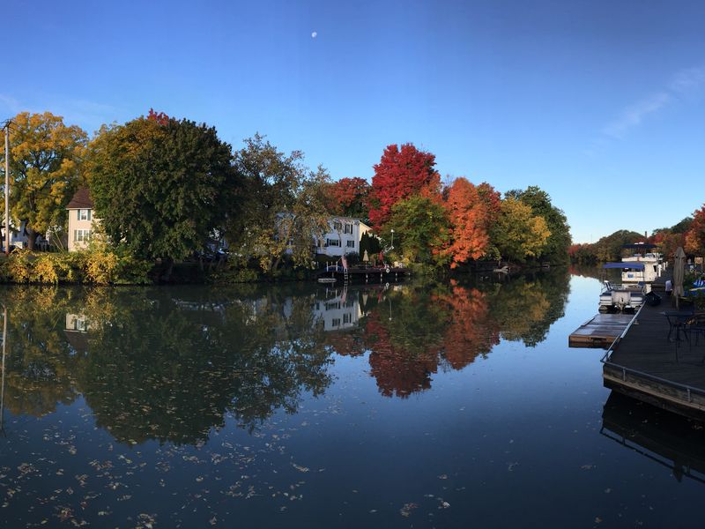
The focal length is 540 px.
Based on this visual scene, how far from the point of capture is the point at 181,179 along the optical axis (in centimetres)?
4372

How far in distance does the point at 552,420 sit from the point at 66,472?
860 centimetres

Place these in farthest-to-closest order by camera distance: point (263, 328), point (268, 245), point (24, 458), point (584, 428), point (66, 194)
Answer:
point (66, 194)
point (268, 245)
point (263, 328)
point (584, 428)
point (24, 458)

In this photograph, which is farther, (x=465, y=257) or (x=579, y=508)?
(x=465, y=257)

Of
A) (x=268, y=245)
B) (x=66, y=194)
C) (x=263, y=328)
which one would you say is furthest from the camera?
(x=66, y=194)

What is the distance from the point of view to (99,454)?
28.0ft

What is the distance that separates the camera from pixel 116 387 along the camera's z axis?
12.7 m

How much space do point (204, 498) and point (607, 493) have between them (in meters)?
5.46

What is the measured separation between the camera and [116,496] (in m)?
7.06

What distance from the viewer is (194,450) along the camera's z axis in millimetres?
8758

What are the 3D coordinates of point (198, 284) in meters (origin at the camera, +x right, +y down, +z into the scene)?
(-13.94, 1.80, 49.00)

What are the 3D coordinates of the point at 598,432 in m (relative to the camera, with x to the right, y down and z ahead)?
(4.58, 3.12, 10.05)

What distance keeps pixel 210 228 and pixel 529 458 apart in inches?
1684

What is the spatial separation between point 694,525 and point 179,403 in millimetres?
9225

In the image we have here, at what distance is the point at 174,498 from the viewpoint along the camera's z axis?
23.1 feet

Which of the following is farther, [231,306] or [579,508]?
[231,306]

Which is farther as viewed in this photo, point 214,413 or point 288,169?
point 288,169

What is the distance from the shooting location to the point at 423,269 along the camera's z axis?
7012 cm

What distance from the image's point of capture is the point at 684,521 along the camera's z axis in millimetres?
6719

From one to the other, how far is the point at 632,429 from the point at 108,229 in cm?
4291

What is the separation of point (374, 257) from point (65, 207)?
3791 cm

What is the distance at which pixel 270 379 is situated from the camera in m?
13.7

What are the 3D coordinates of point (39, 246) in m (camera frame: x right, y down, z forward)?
(-41.22, -2.38, 71.12)
